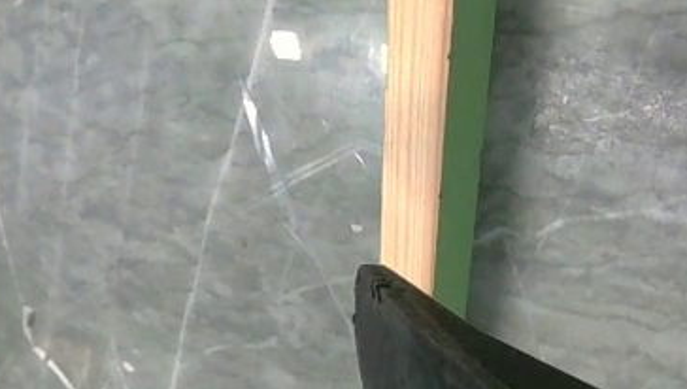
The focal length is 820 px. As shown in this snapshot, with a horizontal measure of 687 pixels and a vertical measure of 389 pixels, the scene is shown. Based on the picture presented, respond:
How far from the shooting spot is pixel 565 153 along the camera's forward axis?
19.7cm

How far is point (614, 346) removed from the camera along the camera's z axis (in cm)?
21.2

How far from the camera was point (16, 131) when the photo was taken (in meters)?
0.34

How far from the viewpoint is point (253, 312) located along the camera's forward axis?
292 mm

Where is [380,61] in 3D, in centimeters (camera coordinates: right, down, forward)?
(0.8, -3.4, 21.4)

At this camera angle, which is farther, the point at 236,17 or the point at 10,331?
the point at 10,331

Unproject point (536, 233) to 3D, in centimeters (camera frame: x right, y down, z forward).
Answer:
(4.5, 0.9, 21.1)

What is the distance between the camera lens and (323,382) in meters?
0.28

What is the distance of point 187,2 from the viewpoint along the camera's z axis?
0.24m

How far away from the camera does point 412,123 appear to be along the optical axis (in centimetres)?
18.6

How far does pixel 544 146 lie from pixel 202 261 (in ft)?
0.47

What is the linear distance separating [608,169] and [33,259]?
0.926 feet

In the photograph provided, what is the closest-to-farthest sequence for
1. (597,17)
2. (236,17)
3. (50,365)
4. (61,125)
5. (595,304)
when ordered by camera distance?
(597,17), (595,304), (236,17), (61,125), (50,365)

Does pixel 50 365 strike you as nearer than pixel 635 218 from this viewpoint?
No

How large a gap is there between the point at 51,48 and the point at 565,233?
19.5 cm

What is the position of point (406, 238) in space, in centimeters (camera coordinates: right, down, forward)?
(1.4, 1.0, 20.2)

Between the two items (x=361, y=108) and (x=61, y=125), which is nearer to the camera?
(x=361, y=108)

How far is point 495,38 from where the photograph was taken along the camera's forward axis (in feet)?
0.64

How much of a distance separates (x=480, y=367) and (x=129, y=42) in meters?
0.20

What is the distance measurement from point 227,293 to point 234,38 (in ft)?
0.33

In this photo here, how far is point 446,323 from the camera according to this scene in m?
0.12

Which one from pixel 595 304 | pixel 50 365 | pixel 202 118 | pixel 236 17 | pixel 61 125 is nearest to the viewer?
pixel 595 304

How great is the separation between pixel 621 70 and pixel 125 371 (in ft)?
0.88
